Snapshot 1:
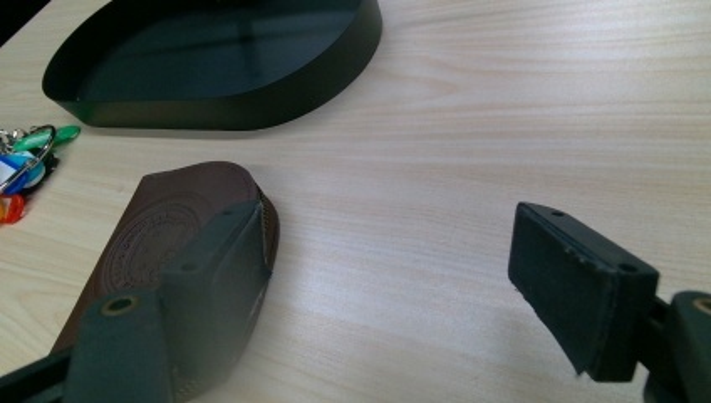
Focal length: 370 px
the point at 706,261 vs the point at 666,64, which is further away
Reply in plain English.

The point at 666,64 is the farther one.

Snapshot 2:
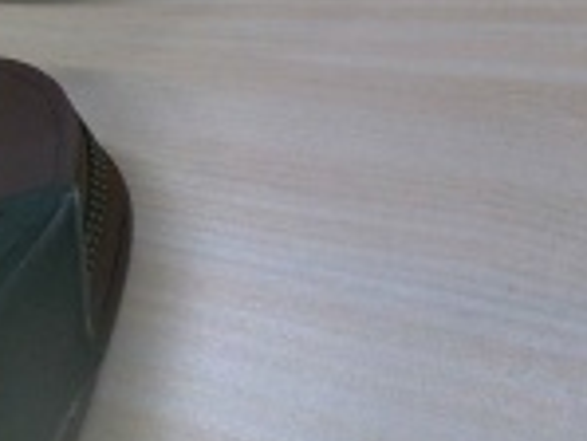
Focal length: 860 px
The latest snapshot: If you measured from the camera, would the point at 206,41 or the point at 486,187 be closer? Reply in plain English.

It's the point at 486,187.

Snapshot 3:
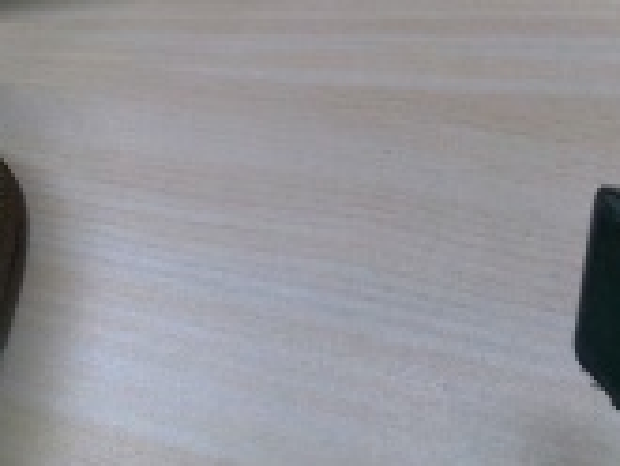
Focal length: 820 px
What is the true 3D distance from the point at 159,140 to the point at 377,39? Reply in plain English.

The distance is about 5.3 cm.

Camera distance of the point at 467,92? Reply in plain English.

Roughly 17.1 cm.

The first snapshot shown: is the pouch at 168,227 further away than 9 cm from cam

yes

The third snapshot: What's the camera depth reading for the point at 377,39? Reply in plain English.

About 18.0 cm from the camera.

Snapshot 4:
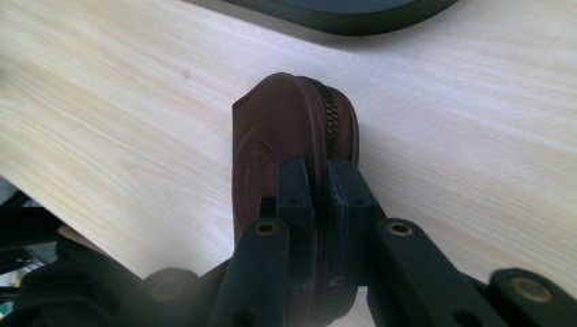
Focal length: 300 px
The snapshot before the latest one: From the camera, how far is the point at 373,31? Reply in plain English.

Maybe 18.2 cm.

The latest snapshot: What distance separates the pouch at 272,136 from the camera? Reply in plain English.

14.6 cm from the camera.

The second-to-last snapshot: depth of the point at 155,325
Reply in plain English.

Somewhere near 15.9 cm.

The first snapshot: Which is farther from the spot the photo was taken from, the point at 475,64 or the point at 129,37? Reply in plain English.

The point at 129,37 lies farther out.

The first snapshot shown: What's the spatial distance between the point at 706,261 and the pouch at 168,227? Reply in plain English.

I get 21.3 cm.

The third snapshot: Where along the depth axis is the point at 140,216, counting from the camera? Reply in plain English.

17.0 cm from the camera.

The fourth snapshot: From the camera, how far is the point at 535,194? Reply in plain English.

I'd say 13.9 cm.

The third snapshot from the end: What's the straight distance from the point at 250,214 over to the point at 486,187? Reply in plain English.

Just about 4.7 cm.

